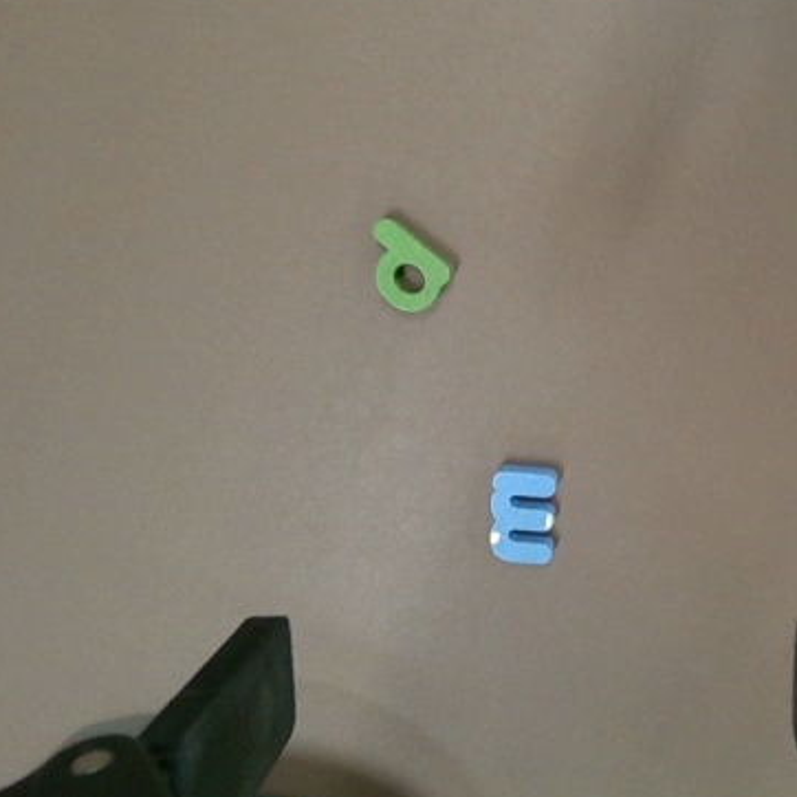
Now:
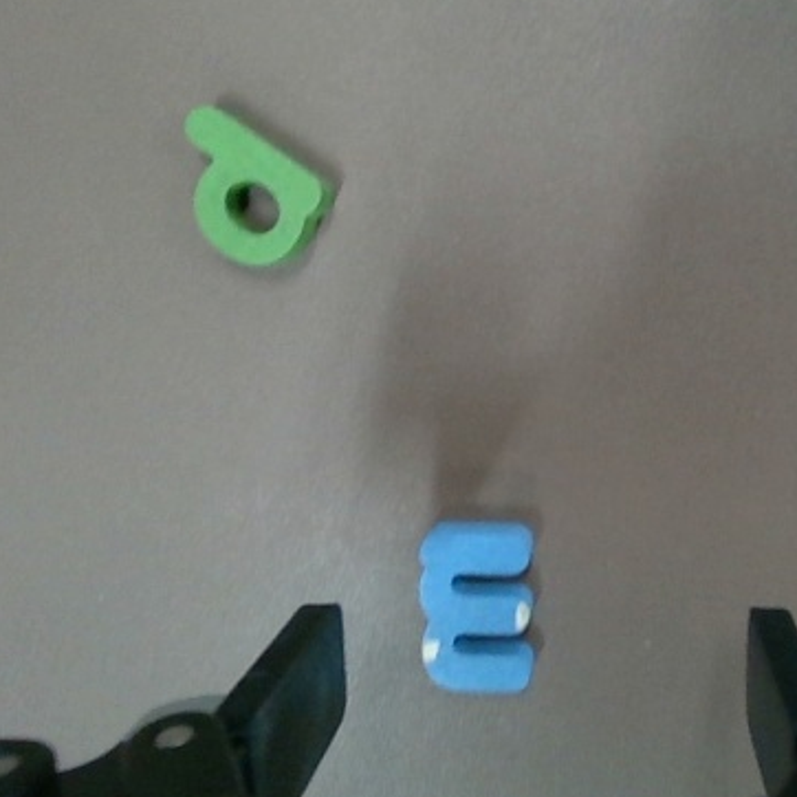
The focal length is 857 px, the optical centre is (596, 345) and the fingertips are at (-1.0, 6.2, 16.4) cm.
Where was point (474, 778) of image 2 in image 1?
[514, 615]
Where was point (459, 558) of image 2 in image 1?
[515, 486]
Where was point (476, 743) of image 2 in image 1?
[517, 594]
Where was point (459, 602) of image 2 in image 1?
[513, 511]
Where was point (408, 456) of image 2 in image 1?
[490, 425]
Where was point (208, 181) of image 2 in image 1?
[384, 262]
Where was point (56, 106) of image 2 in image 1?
[294, 211]
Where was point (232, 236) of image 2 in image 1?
[395, 294]
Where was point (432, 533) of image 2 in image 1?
[500, 471]
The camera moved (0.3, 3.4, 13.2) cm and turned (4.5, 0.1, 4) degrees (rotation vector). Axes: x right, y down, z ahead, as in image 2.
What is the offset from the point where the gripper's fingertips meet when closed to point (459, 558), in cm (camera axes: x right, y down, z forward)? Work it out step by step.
Match in image 1: (515, 486)
Lens distortion: small
Without the rotation = (515, 486) rotated by (-4.5, -0.1, -4) degrees = (525, 562)
Parallax in x = 525 − 459 = 66 px
Pixels from centre = 525 − 596 = -71 px
Depth = (focal length × move right − pixels from centre × move ahead) ÷ parallax = (857 × 0.3 − (-71) × 13.2) ÷ 66 = (257.1 − (-937.2)) ÷ 66 = 1194.3 ÷ 66 = 18.1 cm
Right of the camera = (x − centre x) × depth ÷ focal length = (459 − 596) × 18.1 ÷ 857 = -2.9 cm
Down from the camera = (y − centre y) × depth ÷ focal length = (558 − 345) × 18.1 ÷ 857 = 4.5 cm
Offset = (right, down, depth) − fingertips = (-2.9, 4.5, 18.1) − (-1.0, 6.2, 16.4) = (-1.9, -1.7, 1.7) cm
Would closing now pinch that exact spot? no
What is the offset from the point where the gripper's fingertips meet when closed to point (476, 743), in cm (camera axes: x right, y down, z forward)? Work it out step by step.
Match in image 1: (517, 594)
Lens distortion: small
Without the rotation = (517, 594) rotated by (-4.5, -0.1, -4) degrees = (534, 674)
Parallax in y = 674 − 743 = -69 px
Pixels from centre = 674 − 345 = 329 px
Depth = (focal length × move down − pixels from centre × move ahead) ÷ parallax = (857 × 3.4 − 329 × 13.2) ÷ (-69) = (2913.8 − 4342.8) ÷ (-69) = -1429 ÷ (-69) = 20.7 cm
Right of the camera = (x − centre x) × depth ÷ focal length = (476 − 596) × 20.7 ÷ 857 = -2.9 cm
Down from the camera = (y − centre y) × depth ÷ focal length = (743 − 345) × 20.7 ÷ 857 = 9.6 cm
Offset = (right, down, depth) − fingertips = (-2.9, 9.6, 20.7) − (-1.0, 6.2, 16.4) = (-1.9, 3.4, 4.3) cm
Would closing now pinch that exact spot? no
